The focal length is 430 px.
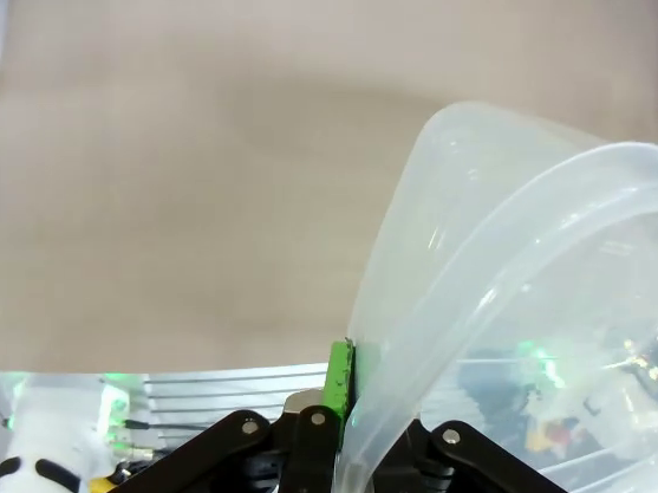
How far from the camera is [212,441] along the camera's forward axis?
0.095 meters

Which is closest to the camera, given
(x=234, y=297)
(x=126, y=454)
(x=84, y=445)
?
(x=234, y=297)

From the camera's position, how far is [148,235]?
1.033ft

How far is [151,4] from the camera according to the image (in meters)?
0.243

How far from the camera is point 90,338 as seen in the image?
1.118 ft

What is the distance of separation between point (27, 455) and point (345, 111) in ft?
1.573

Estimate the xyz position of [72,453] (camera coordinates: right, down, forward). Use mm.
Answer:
(-297, 235, 392)

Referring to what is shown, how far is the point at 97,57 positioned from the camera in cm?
24.9

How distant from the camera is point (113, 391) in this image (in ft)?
1.683

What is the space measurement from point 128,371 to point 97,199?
0.564ft

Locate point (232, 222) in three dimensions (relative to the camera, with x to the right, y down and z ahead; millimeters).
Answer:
(-75, -19, 327)

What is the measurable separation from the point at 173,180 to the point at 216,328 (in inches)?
5.43

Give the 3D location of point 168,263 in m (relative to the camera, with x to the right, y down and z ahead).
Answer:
(-0.129, 0.013, 0.329)

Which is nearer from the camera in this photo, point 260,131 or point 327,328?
point 260,131

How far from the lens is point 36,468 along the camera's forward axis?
1.109 feet

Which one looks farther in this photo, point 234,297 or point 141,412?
point 141,412

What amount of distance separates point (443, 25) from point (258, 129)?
163 mm

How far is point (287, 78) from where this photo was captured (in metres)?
0.288

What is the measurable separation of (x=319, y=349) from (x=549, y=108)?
0.313 meters

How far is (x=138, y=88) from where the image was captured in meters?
0.267

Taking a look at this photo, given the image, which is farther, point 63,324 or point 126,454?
point 126,454

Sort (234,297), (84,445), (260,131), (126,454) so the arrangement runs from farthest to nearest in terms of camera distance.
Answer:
1. (126,454)
2. (84,445)
3. (234,297)
4. (260,131)

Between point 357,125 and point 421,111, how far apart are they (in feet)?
0.174
